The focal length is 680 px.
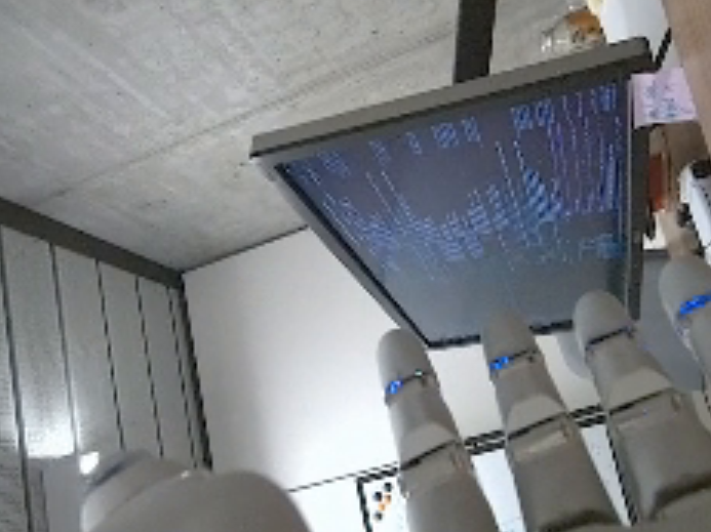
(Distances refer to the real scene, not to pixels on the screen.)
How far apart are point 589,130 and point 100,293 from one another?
6.265 ft

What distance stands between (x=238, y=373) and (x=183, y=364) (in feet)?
0.661

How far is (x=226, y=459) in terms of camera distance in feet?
7.961

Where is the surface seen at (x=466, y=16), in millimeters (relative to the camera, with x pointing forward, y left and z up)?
(894, -142, 282)

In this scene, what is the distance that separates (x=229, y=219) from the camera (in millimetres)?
2348

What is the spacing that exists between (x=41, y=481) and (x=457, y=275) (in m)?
1.380

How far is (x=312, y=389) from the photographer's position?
2.413 m

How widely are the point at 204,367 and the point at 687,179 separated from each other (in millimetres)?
2099

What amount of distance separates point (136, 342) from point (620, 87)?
2006mm

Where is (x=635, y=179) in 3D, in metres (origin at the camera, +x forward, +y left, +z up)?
(0.716, -0.295, 0.079)

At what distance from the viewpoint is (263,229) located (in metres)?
2.451

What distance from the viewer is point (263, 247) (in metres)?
2.611

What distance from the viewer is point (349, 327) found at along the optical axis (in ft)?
7.994

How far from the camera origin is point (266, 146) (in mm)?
674

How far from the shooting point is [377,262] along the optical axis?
34.25 inches

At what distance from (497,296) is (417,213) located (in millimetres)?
250

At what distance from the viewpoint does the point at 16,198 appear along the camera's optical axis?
1997 mm

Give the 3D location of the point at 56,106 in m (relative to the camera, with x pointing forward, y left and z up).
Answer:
(1.703, 0.700, 0.334)
